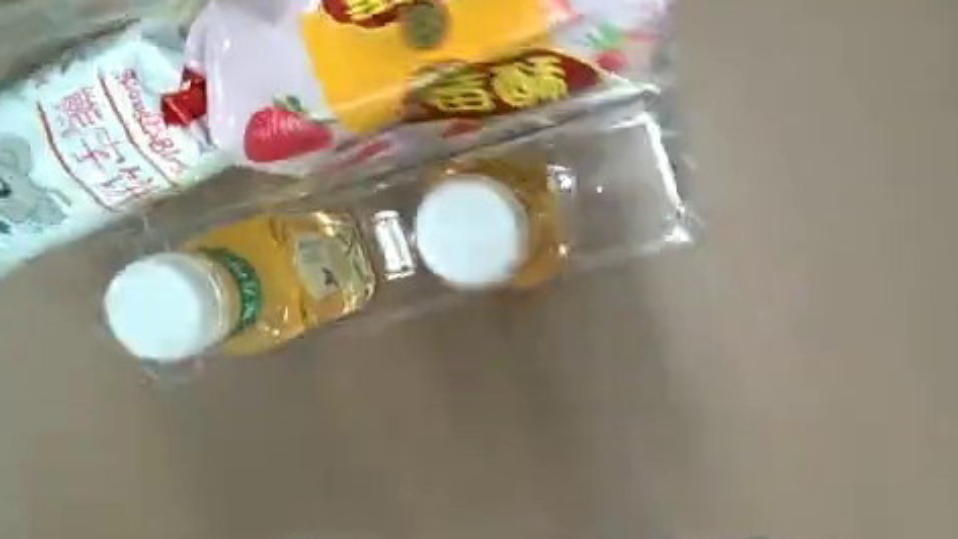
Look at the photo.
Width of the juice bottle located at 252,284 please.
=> About 0.057 m.
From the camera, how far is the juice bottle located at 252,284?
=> About 0.328 m.
